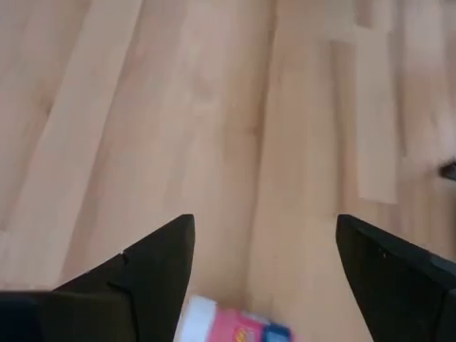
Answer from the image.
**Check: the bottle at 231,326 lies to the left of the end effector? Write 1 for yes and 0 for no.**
1

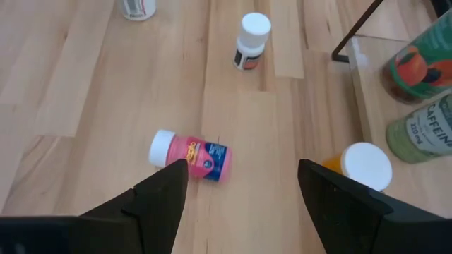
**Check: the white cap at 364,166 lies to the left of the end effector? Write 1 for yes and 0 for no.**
0

